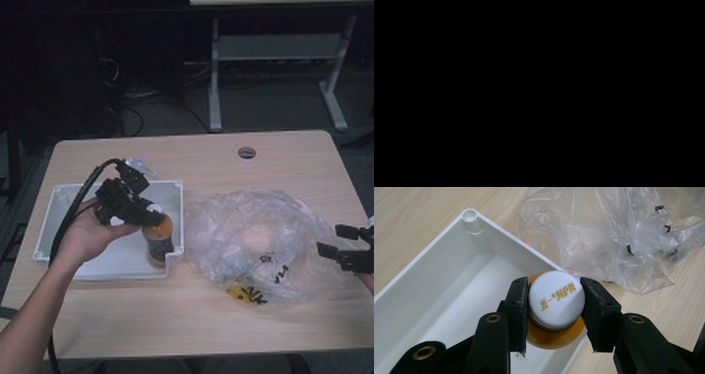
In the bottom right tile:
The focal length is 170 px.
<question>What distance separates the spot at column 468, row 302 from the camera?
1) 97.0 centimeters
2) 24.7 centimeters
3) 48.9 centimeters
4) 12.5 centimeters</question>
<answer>2)</answer>
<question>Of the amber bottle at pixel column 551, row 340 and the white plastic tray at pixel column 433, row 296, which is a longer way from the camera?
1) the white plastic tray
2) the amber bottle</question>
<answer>1)</answer>
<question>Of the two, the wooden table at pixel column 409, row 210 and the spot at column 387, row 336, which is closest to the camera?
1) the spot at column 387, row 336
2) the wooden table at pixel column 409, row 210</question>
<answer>1)</answer>
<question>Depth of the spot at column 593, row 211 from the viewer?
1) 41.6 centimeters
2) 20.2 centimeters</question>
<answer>2)</answer>
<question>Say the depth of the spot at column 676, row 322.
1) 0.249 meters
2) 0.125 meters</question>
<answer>1)</answer>
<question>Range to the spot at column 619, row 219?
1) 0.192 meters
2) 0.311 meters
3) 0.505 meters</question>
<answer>1)</answer>
